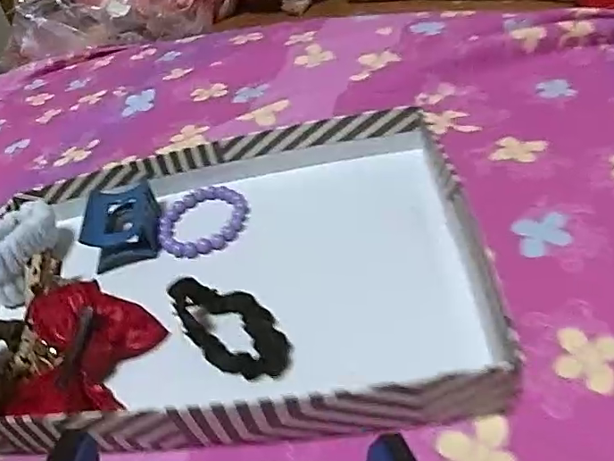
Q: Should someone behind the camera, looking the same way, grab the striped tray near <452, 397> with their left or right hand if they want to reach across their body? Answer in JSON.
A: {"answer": "left"}
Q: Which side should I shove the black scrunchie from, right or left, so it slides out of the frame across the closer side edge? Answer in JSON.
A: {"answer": "right"}
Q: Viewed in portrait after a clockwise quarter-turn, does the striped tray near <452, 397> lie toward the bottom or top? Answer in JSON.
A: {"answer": "bottom"}
